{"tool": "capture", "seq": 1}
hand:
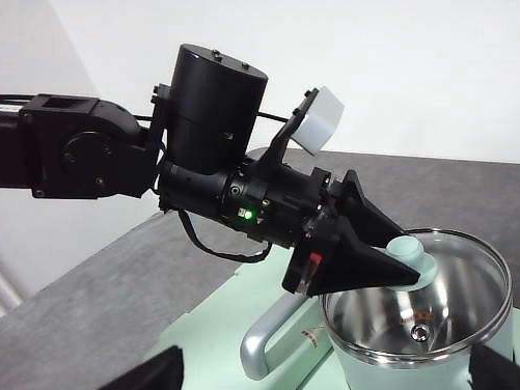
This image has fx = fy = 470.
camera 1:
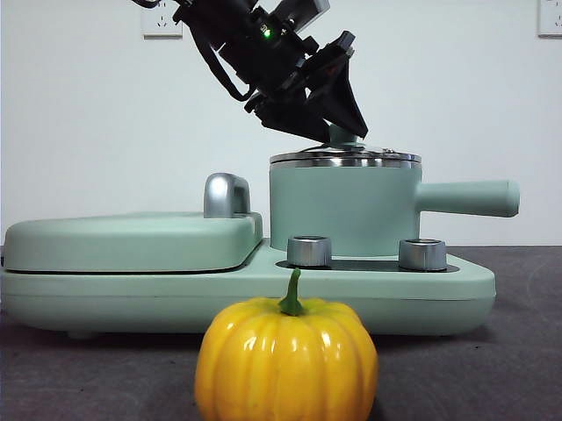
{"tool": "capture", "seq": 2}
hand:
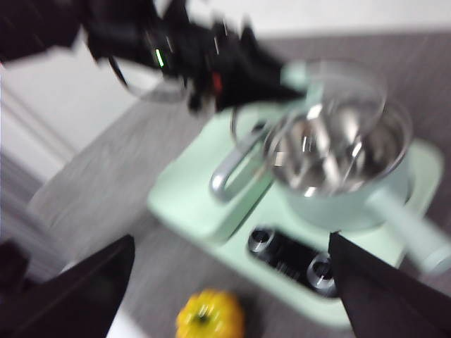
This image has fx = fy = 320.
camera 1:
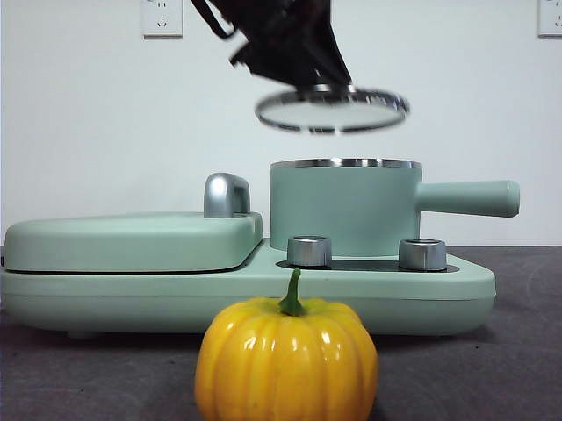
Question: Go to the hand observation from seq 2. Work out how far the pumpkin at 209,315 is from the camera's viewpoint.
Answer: 376 mm

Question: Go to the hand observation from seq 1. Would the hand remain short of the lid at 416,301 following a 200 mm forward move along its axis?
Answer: yes

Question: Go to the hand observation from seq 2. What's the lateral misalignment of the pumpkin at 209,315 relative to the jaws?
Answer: left: 26 mm

